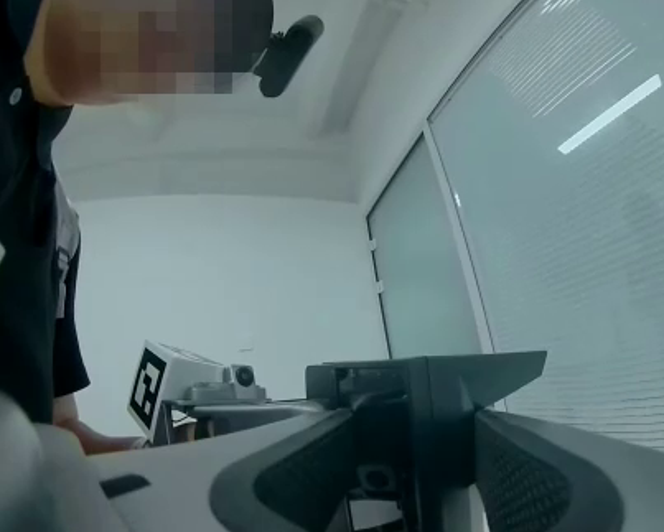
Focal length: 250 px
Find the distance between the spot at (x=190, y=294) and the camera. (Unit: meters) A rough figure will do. 1.67 m.
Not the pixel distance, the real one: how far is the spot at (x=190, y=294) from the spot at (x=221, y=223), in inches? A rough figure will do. 22 in.
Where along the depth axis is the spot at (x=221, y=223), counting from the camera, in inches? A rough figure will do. 74 in.
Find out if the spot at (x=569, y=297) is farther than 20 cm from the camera Yep.
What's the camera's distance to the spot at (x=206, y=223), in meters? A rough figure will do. 1.87 m.
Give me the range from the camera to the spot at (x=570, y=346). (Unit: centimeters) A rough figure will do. 44 cm.
